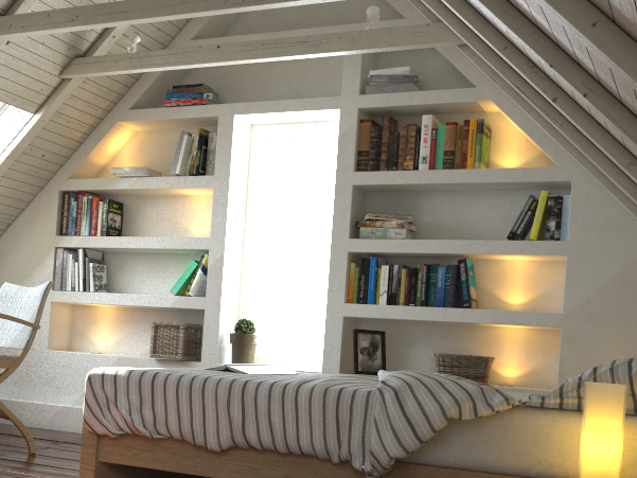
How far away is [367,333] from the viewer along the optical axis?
4.56 meters

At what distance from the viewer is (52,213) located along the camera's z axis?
5.42 m

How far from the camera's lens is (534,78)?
2724mm

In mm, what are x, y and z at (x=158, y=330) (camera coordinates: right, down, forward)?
(-869, 492, 4999)

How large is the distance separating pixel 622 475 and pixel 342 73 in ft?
9.57

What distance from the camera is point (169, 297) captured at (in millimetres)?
5042

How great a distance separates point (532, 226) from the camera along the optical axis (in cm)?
456

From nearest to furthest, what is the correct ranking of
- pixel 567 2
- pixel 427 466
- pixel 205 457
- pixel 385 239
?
pixel 567 2, pixel 427 466, pixel 205 457, pixel 385 239

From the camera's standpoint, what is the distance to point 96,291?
5.30m

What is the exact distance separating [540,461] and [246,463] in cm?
86

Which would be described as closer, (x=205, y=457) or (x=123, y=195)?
(x=205, y=457)

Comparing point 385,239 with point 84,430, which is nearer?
point 84,430

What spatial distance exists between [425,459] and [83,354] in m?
3.12

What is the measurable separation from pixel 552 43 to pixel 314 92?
3.06 metres

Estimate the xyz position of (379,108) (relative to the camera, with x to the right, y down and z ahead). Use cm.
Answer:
(30, -63, 476)

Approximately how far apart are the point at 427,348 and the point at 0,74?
2.49 meters

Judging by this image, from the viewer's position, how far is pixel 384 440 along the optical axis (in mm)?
2459

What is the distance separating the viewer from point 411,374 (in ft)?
8.99

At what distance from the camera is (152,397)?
112 inches

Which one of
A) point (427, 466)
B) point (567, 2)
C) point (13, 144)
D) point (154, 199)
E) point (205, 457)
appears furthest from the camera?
point (154, 199)

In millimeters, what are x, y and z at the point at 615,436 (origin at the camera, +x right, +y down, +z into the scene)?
(695, 464, 2212)

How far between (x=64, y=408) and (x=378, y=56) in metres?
2.57

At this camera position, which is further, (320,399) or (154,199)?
(154,199)
